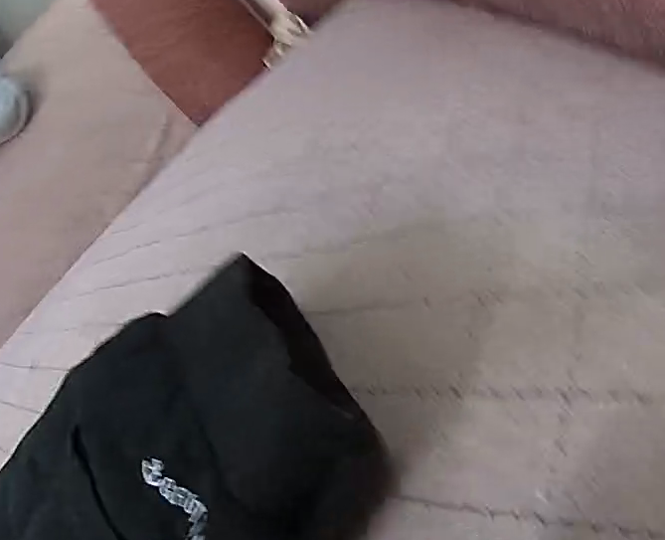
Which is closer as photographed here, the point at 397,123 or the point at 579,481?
the point at 579,481

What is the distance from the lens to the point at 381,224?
271 mm

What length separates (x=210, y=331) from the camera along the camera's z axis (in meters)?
0.219

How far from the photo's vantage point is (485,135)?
0.277m

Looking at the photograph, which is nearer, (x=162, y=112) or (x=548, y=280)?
(x=548, y=280)

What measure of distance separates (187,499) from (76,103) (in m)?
0.512

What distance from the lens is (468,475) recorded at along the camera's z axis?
16.3cm

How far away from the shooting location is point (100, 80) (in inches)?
22.48

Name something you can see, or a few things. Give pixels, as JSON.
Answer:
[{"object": "pants", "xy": [177, 495]}]

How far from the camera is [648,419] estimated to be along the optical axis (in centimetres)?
14.2

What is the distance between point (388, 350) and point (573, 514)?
0.310ft

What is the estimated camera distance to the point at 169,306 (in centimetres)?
34.5

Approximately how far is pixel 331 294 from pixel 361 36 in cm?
30.9

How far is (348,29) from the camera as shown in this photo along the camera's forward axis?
524 mm

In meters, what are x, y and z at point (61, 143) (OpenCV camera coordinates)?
(-0.277, -0.141, 0.583)

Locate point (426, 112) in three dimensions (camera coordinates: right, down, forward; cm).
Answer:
(5.0, -8.6, 32.1)

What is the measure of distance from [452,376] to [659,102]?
0.151 m
